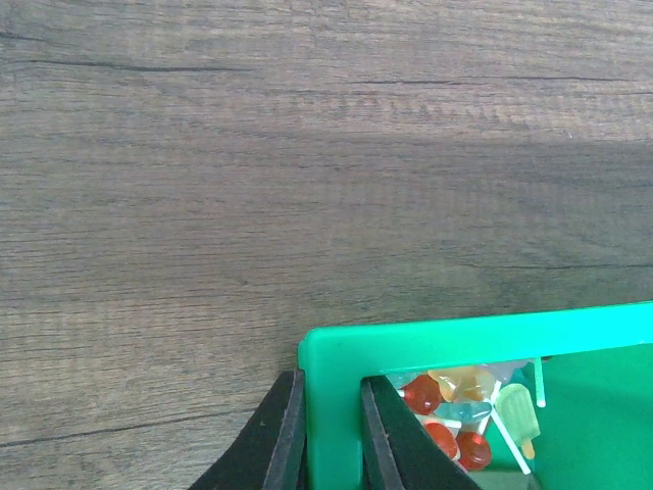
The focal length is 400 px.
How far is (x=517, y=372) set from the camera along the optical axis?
0.574 ft

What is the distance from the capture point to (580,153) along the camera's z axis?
20.2cm

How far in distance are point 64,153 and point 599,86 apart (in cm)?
25.5

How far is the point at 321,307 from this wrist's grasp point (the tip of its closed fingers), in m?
0.066

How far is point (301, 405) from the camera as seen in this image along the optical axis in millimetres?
76

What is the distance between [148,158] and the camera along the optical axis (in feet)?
0.496

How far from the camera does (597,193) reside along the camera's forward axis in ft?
0.660

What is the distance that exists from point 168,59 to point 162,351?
11.3cm

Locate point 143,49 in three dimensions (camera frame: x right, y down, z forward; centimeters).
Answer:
(-7.4, -7.8, 15.6)

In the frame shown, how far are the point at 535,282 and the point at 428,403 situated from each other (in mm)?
80

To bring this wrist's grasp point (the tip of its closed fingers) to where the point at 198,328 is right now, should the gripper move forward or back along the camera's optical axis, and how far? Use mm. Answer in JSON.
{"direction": "forward", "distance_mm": 53}

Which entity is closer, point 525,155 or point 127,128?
point 127,128

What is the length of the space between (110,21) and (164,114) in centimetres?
4.2

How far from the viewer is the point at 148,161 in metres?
0.151

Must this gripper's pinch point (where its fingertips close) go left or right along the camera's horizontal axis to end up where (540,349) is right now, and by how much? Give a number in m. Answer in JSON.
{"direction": "right", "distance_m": 0.050}

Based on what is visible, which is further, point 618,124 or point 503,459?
point 618,124

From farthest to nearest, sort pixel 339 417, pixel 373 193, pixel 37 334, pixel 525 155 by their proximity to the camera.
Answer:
pixel 525 155, pixel 373 193, pixel 37 334, pixel 339 417

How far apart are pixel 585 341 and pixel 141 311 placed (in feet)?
0.459

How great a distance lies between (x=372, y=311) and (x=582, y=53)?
0.182 m

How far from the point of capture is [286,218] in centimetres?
16.1

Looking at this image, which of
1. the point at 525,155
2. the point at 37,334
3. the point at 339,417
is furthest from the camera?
the point at 525,155

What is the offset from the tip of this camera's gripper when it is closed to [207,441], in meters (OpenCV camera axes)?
(-0.045, 0.035, 0.048)

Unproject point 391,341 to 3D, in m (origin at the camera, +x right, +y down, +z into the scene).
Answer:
(0.013, 0.020, 0.088)

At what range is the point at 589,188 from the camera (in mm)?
200

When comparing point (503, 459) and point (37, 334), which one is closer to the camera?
point (37, 334)

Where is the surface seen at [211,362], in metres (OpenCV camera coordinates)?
(-0.044, 0.042, 0.147)

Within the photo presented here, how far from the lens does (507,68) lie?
0.649 feet
